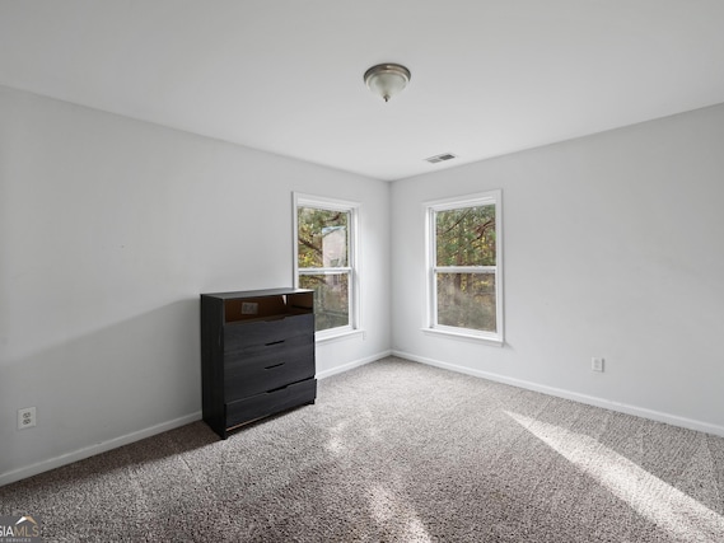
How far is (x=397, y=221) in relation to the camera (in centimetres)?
452

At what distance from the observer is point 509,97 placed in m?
2.30

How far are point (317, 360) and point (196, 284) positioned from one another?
4.88 feet

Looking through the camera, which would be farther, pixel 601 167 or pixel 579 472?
pixel 601 167

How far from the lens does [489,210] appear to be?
12.4ft

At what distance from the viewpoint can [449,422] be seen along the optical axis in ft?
9.07

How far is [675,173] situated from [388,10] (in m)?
2.47

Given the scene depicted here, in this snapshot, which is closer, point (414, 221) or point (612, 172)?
point (612, 172)

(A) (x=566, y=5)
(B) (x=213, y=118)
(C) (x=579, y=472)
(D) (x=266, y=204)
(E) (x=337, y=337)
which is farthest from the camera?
(E) (x=337, y=337)

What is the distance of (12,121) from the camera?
2.11 metres

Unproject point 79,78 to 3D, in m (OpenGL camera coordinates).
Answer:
(-1.60, 1.10, -2.03)

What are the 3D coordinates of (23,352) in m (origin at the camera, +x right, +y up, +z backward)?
(-2.02, -0.49, -2.14)

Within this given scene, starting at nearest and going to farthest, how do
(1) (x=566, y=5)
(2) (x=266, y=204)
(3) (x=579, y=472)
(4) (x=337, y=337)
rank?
1. (1) (x=566, y=5)
2. (3) (x=579, y=472)
3. (2) (x=266, y=204)
4. (4) (x=337, y=337)

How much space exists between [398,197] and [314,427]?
9.53ft

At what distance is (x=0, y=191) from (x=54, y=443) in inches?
61.2

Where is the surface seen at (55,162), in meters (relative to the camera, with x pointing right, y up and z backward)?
(-1.93, 0.69, -2.25)

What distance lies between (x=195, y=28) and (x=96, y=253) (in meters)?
1.62

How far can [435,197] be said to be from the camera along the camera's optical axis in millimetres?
4106

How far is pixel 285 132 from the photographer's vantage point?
290 cm

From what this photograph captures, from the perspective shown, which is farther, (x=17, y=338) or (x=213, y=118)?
(x=213, y=118)

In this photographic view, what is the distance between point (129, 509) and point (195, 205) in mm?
2052

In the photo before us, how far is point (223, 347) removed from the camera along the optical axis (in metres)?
2.59

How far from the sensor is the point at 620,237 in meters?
2.85
